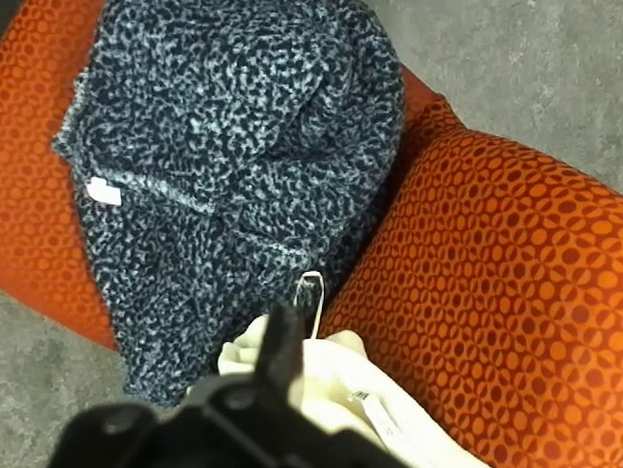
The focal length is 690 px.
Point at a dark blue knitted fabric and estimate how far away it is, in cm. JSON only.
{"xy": [234, 117], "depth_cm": 68.3}
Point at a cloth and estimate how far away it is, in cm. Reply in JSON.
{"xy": [352, 401], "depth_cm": 60.0}
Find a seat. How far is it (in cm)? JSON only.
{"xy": [512, 298], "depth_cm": 52.6}
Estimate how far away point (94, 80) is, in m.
0.708
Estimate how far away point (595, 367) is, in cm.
47.3
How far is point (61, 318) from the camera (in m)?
0.877
